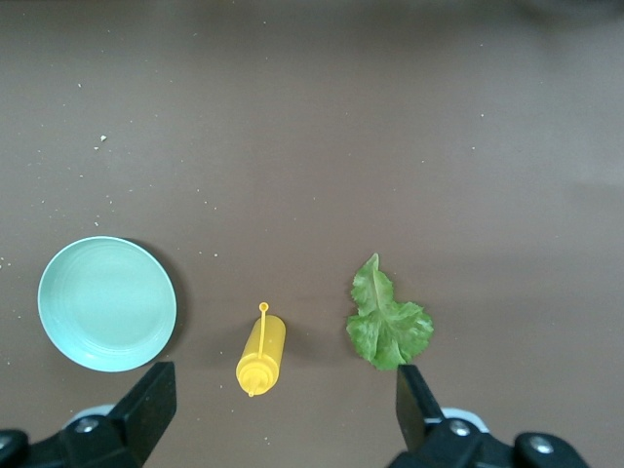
Query: Of the two, the leaf and the yellow squeeze bottle, which one is farther back?
Result: the leaf
Query: Would the mint-green plate make it through a 30 cm-wide passage? Yes or no?
Result: yes
